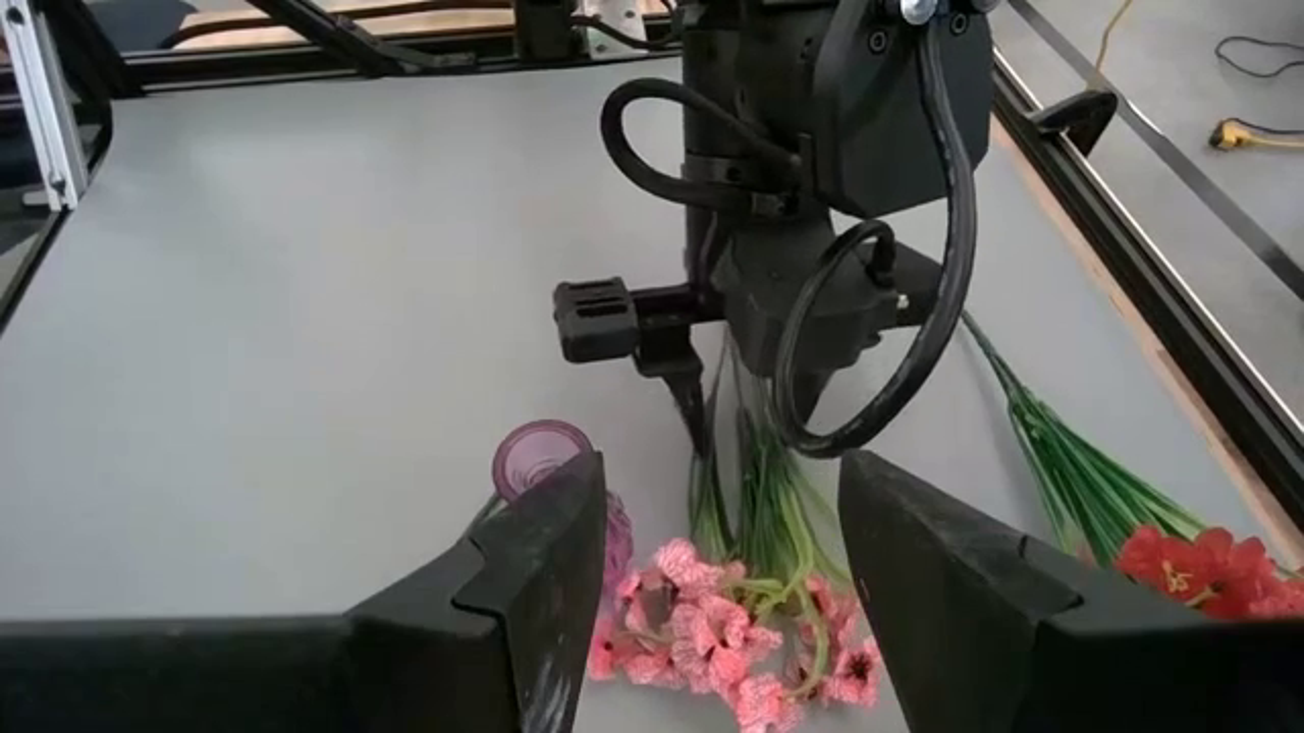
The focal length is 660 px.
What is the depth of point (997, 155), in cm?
51.9
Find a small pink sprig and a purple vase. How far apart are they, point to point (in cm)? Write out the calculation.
Small pink sprig: at (681, 638), depth ≈ 28.0 cm
Purple vase: at (536, 448), depth ≈ 24.7 cm
Gap across the image ≈ 10.1 cm
Depth gap = 28.0 − 24.7 = 3.3 cm
Total distance = √(gap across the image² + depth gap²) = √(10.1² + 3.3²) = 10.6 cm
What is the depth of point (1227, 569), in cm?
24.8
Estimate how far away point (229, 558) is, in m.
0.332
